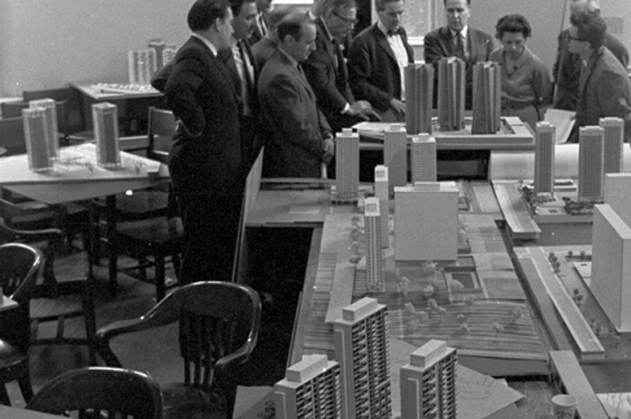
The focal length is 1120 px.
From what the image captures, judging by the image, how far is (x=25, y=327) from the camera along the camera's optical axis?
446 cm

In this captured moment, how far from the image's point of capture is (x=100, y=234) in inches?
290

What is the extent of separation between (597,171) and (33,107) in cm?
327

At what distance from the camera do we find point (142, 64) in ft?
28.9

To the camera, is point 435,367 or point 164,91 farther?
point 164,91

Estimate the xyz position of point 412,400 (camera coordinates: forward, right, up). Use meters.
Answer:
(2.38, 0.21, -0.41)

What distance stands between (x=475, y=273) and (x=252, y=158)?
245 cm

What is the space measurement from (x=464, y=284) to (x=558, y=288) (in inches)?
13.2

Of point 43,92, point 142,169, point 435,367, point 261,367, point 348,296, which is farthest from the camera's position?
point 43,92

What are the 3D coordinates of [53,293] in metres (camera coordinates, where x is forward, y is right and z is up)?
(5.19, -1.19, -0.39)

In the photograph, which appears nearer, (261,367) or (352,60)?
(261,367)

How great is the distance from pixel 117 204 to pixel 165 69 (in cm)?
88

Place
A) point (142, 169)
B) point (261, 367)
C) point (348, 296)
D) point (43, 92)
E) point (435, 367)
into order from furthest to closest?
point (43, 92) > point (142, 169) > point (261, 367) > point (348, 296) > point (435, 367)

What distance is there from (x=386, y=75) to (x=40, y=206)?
2.34 m

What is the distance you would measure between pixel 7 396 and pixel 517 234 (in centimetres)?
219

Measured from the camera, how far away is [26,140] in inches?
256

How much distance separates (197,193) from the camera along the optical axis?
583 cm

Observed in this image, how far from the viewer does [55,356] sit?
5887 mm

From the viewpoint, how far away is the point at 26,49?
345 inches

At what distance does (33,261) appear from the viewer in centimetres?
454

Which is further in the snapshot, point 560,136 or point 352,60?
point 352,60

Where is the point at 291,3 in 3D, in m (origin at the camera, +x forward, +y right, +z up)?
(9.39, -0.20, 1.73)

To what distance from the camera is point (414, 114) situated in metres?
5.89
